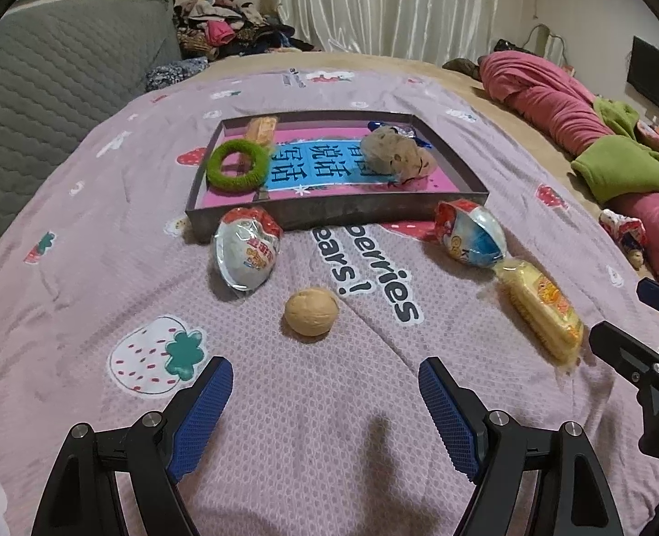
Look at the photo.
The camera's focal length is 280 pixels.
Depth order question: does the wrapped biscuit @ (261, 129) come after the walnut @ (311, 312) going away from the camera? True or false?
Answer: True
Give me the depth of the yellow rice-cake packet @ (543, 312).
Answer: Approximately 16.0 cm
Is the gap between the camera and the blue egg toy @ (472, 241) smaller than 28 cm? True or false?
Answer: True
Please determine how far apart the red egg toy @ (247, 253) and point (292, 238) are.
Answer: Approximately 6.8 cm
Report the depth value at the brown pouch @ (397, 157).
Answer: Approximately 27.1 cm
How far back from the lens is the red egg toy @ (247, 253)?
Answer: Approximately 18.6 cm
